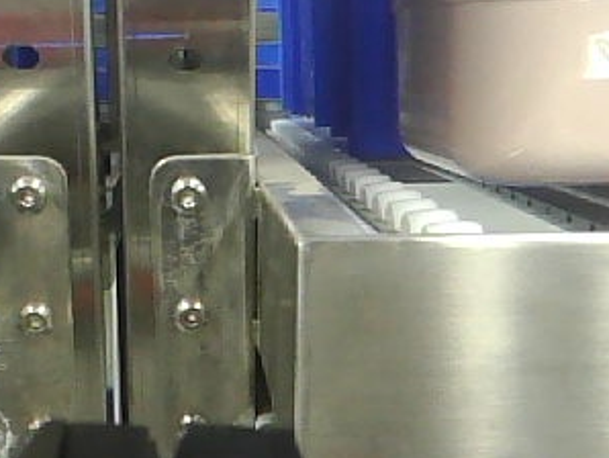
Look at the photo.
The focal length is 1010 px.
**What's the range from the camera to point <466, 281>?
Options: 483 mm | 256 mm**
256 mm

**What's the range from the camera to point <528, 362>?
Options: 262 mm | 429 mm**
262 mm

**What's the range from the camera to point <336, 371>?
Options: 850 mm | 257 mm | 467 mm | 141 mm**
257 mm

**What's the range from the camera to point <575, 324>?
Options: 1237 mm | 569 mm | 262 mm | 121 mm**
262 mm

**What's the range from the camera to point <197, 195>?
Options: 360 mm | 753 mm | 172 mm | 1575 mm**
360 mm

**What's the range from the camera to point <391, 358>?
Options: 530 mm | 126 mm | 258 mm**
258 mm

